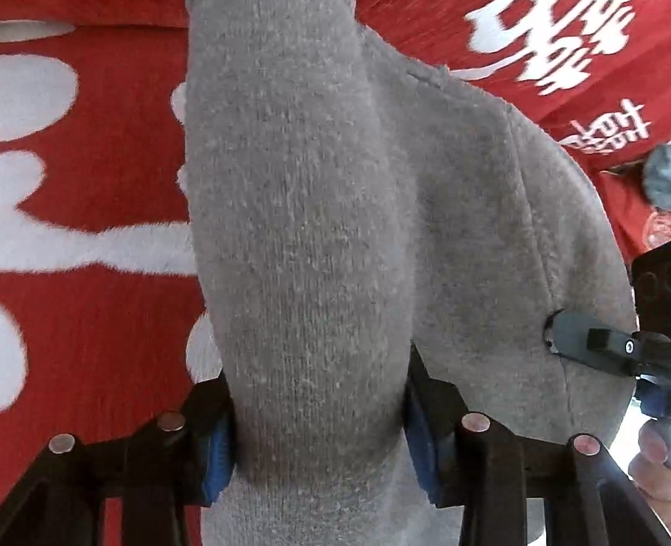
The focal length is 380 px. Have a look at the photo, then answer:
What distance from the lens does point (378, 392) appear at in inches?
2.96

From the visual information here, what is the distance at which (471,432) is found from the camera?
64 mm

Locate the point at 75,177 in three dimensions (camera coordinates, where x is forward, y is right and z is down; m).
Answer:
(0.145, -0.124, -0.044)

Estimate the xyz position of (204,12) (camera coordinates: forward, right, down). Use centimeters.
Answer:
(6.9, -3.1, -6.0)

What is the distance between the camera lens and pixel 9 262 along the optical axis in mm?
121

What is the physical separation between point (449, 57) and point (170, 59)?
0.183 m

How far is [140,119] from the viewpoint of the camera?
0.547ft

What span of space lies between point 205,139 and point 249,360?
4.5 cm

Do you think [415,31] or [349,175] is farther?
[415,31]

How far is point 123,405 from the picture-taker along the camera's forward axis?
5.60 inches

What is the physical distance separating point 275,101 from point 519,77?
27.6 centimetres

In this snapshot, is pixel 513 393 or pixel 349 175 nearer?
pixel 349 175

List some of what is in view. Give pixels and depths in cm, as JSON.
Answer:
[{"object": "small grey knitted garment", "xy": [297, 225], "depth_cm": 6.7}]

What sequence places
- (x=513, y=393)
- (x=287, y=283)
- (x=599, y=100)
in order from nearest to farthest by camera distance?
(x=287, y=283)
(x=513, y=393)
(x=599, y=100)

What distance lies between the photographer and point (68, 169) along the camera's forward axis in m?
0.143

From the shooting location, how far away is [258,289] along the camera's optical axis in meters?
0.069

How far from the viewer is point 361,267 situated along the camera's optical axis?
0.071 m

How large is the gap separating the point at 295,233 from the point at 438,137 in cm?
9.2
